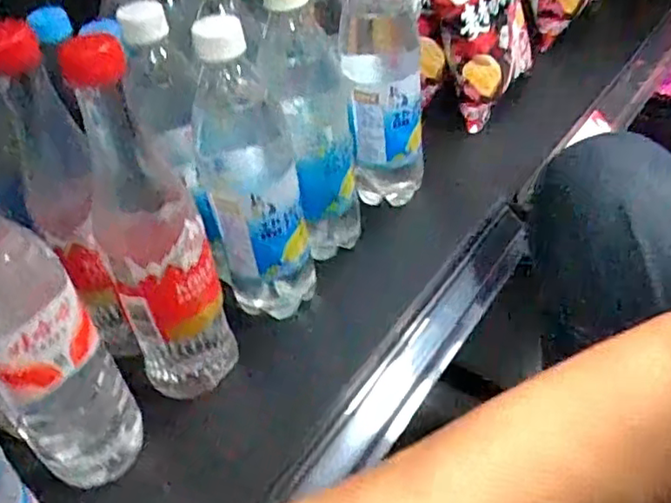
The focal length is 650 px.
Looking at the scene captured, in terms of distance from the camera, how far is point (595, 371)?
298mm

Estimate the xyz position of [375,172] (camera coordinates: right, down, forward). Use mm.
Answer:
(36, -72, 585)

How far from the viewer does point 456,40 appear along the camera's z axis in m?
0.615

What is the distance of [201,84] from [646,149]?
1.095 feet

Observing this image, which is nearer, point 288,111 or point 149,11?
point 149,11

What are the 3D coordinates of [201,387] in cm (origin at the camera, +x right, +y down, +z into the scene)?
(-9.7, 9.8, 46.9)

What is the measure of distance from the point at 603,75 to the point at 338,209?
1.388ft

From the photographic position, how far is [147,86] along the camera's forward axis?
426mm

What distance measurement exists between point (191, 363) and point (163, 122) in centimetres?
16.9

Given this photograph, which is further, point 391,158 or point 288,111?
point 391,158

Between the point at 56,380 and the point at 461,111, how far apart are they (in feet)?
1.540

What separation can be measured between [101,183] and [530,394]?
267mm

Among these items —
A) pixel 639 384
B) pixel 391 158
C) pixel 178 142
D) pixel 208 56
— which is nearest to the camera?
pixel 639 384

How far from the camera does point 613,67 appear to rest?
0.781 m

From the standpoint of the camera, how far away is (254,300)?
1.669 ft

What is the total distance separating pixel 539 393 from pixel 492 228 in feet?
0.889

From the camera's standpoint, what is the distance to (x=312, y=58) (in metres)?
0.449

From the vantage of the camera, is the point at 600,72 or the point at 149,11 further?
the point at 600,72

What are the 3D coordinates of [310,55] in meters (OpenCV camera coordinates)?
(-0.017, -0.138, 0.447)

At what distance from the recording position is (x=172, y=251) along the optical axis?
0.391 metres

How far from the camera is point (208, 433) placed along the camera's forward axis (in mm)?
476

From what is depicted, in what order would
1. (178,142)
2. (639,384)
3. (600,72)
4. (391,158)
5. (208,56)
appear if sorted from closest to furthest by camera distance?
(639,384)
(208,56)
(178,142)
(391,158)
(600,72)

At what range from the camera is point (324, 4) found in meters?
0.522
